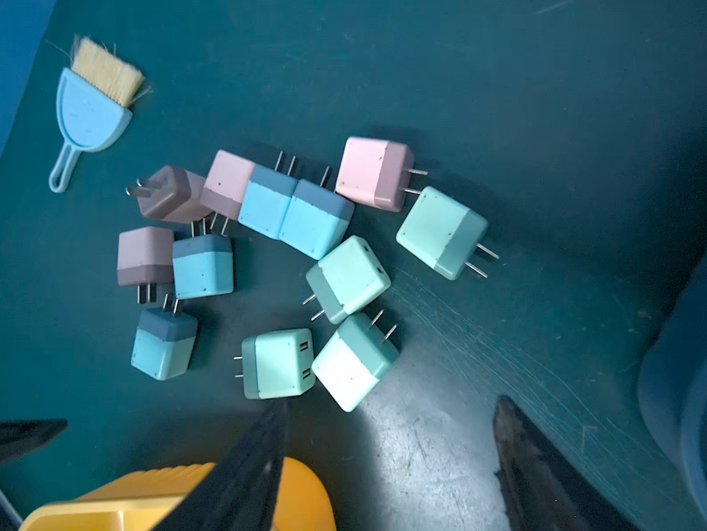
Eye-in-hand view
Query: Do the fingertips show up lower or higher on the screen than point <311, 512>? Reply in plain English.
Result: The fingertips are higher in the 2D image.
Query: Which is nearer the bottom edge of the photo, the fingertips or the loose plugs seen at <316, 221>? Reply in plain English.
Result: The fingertips are nearer the bottom of the photo than the loose plugs seen at <316, 221>.
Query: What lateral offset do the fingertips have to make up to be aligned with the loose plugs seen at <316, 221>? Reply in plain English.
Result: The horizontal offset in the image from the tool tip to the loose plugs seen at <316, 221> is 1.9 inches to the left.
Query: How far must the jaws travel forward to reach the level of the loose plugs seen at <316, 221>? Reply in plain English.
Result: The forward offset of the loose plugs seen at <316, 221> from the gripper's fingertips along the gripper's pointing direction is 5.3 inches.
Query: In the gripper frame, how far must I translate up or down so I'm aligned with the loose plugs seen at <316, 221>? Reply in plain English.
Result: According to the wrist camera, the loose plugs seen at <316, 221> sit relative to the claw's center line at 0.5 inches up.
